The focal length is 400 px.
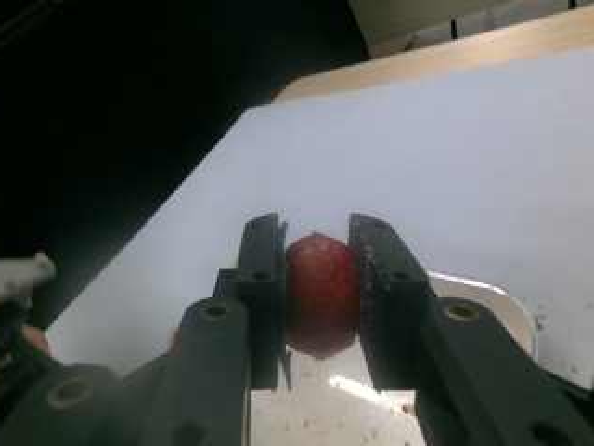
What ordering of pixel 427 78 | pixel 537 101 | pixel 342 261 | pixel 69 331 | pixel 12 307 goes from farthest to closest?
pixel 69 331
pixel 427 78
pixel 537 101
pixel 12 307
pixel 342 261

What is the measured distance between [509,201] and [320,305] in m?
0.20

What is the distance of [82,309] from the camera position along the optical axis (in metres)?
0.46

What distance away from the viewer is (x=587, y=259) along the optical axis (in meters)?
0.20

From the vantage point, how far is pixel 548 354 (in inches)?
7.00

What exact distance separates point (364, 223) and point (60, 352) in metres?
0.43

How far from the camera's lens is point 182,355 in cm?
6.1

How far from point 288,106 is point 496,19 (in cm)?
148.5

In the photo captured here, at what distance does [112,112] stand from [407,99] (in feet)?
2.85

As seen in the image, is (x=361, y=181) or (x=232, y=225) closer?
(x=361, y=181)

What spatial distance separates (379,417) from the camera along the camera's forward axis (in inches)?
7.58

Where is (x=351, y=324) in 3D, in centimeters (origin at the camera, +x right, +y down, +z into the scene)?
(1.2, 2.3, 9.3)

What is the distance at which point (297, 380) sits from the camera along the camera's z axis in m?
0.23

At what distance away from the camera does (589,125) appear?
0.25 meters

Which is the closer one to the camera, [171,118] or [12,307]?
[12,307]

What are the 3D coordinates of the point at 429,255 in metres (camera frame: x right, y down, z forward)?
(0.080, 0.020, 0.248)

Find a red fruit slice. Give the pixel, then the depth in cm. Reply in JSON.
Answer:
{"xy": [318, 294], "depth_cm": 9.1}

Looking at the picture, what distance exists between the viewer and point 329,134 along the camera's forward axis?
0.42 meters
